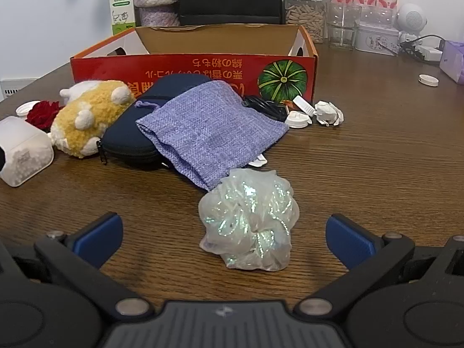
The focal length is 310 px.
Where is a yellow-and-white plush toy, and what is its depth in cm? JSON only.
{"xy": [91, 111], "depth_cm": 29.2}
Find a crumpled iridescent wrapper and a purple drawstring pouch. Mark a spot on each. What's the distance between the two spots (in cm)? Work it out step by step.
Crumpled iridescent wrapper: pixel (250, 223), depth ≈ 17.0 cm
Purple drawstring pouch: pixel (212, 128), depth ≈ 28.0 cm
Gap in the image plane ≈ 6.2 cm
Depth gap = 28.0 - 17.0 = 11.0 cm
Straight-line distance = √(gap in the image plane² + depth gap²) = √(6.2² + 11.0²) = 12.6 cm
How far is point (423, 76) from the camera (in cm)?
50.2
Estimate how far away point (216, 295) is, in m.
0.17
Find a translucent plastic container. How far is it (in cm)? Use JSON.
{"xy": [17, 147], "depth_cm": 25.7}
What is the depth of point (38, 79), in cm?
57.0
